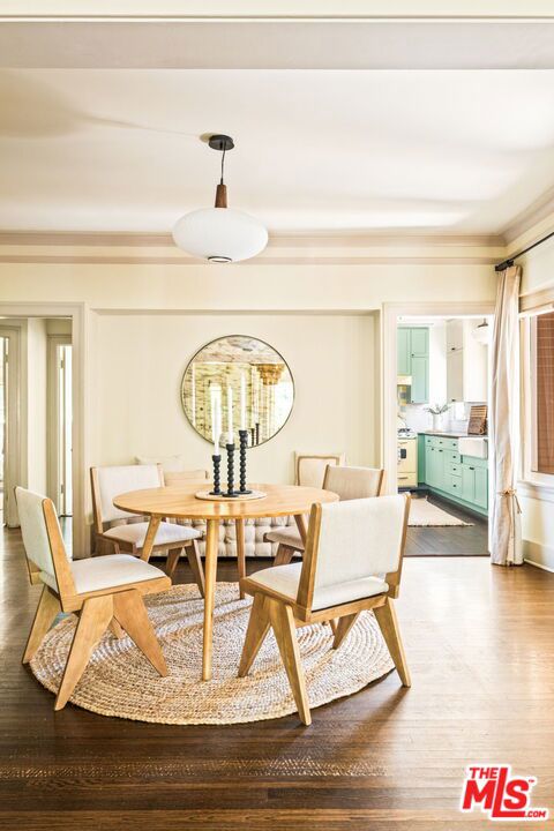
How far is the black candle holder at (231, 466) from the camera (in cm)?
285.5
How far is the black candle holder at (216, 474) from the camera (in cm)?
293.2
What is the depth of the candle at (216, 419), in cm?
274.4
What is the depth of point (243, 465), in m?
2.982
